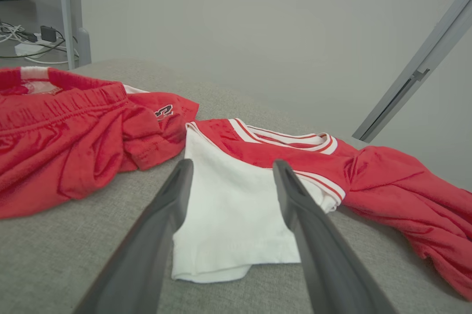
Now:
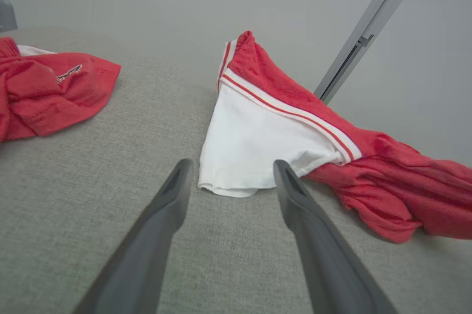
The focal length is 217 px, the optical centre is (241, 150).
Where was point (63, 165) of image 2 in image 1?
hidden
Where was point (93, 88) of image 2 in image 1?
[182, 127]
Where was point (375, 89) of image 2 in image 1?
[428, 123]
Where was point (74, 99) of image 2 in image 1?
[168, 137]
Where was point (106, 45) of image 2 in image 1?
[179, 80]
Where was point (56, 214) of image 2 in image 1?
hidden
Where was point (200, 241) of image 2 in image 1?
[282, 285]
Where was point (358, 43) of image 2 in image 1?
[412, 77]
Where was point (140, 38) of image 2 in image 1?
[196, 67]
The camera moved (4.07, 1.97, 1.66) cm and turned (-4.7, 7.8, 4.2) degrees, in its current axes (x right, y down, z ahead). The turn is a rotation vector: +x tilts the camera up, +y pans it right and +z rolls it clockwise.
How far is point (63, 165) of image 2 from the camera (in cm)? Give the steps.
Match in image 1: hidden, so can't triangulate
Depth by eye ≈ 14.7 cm
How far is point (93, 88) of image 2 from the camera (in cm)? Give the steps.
Match in image 1: (182, 127)
Lens distortion: small
Corrected for the turn = (182, 127) rotated by (4.7, -7.8, -4.2) degrees = (146, 113)
Disparity in x = 146 - 93 = 53 px
Pixels from centre = 146 - 241 = -95 px
Depth = (focal length · move right - pixels from centre · move ahead) / disparity = (217 · 4.07 - (-95) · 1.66) / 53 = (883.19 - (-157.7)) / 53 = 1040.89 / 53 = 19.6 cm
